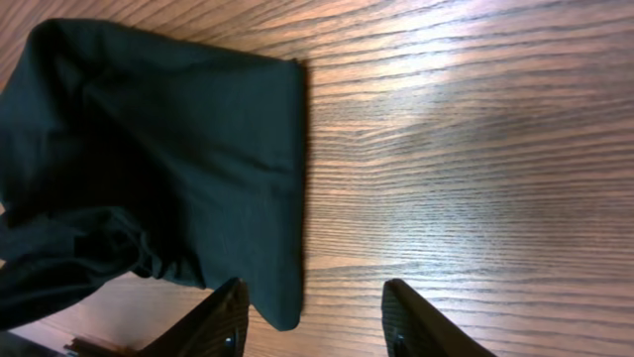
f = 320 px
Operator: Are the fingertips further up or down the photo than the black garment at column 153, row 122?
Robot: In the photo, the fingertips appear further down.
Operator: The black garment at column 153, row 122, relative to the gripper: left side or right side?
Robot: From what I can see, left.
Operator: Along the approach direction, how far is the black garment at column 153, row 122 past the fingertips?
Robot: 15.5 centimetres forward.
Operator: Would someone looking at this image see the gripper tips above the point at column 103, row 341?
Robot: Yes.
